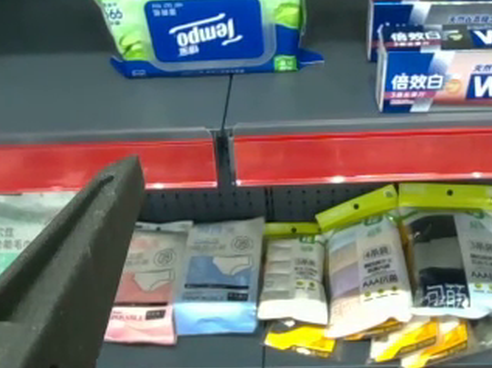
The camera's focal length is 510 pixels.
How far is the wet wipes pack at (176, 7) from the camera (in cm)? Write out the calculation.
Real span ≈ 16.4 cm
Opposite edges: (101, 9), (305, 4)
Span in the image = √((305 - 101)² + (9 - 4)²) = 204 px
Distance = focal length × real span / span in the image = 510 × 16.4 / 204 = 41.0 cm
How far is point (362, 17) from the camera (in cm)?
53.4
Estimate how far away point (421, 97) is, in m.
0.384
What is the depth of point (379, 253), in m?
0.727
